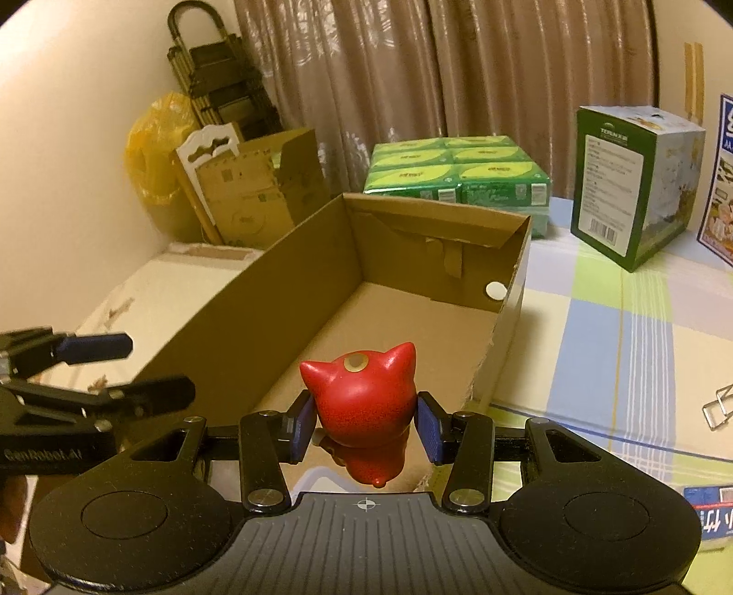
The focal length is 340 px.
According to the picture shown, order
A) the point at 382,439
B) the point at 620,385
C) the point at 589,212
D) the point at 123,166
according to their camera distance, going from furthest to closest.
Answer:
the point at 123,166 → the point at 589,212 → the point at 620,385 → the point at 382,439

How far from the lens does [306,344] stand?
38.5 cm

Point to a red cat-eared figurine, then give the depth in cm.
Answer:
[362,394], 12.1 cm

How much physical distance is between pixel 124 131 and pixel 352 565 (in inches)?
66.11

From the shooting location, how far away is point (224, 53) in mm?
1297

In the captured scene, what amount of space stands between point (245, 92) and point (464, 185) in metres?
1.657

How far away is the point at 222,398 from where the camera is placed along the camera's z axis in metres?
0.294

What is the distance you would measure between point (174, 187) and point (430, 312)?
1.301 metres

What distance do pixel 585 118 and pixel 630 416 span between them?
0.365 meters

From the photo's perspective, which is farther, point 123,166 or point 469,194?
point 123,166

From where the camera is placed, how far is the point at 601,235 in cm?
39.7

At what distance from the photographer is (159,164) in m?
1.100

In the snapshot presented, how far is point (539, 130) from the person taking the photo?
3.584ft

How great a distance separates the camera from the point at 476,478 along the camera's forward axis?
0.063 m

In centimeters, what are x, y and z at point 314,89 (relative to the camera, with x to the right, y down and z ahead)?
(-24.9, -111.7, 140.3)

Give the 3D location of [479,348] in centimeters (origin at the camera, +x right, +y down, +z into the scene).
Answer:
(11.9, 3.3, 34.1)

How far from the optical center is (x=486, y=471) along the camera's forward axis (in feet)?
0.214

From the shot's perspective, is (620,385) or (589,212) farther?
(589,212)
